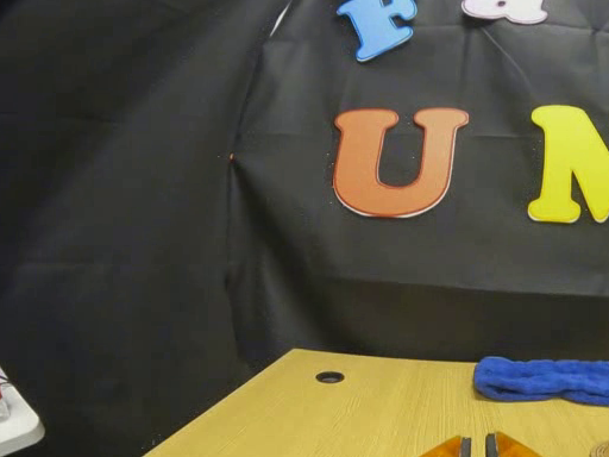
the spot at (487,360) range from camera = 615 mm
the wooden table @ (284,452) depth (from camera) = 400 mm
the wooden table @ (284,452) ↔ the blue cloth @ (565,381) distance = 459 mm
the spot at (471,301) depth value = 690 mm
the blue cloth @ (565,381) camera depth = 455 mm
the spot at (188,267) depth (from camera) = 867 mm
